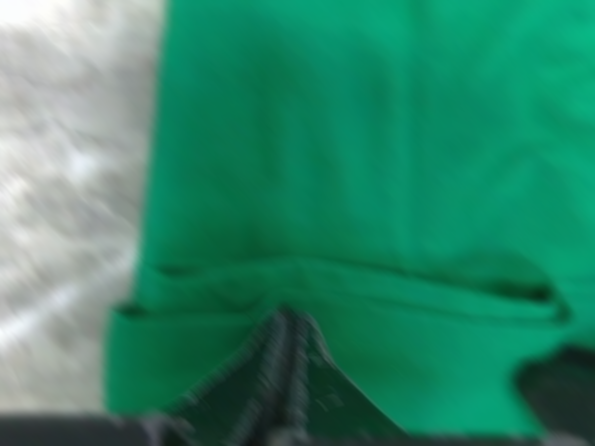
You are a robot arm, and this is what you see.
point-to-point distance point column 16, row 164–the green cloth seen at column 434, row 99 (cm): 11.5
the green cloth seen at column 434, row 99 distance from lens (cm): 16.9
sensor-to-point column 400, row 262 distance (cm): 17.6
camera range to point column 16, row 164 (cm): 13.2
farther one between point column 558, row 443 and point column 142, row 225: point column 142, row 225
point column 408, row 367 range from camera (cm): 18.8
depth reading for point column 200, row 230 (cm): 15.1
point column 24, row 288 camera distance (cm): 13.9
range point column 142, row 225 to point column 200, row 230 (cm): 1.5
